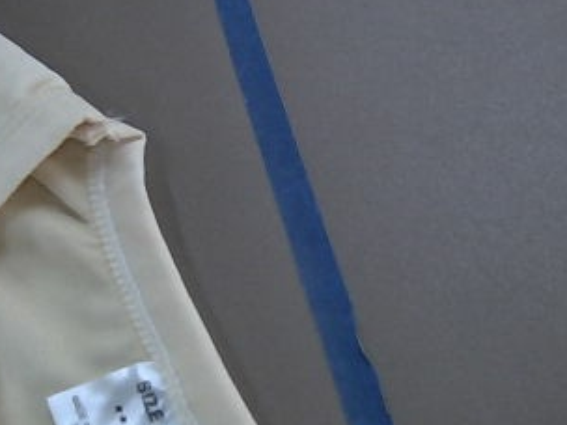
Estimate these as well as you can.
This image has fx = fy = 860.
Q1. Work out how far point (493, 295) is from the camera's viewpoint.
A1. 205 mm

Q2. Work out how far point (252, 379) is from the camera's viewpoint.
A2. 203 mm

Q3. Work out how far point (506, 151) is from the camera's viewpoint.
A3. 224 mm

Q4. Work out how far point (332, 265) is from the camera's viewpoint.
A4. 215 mm

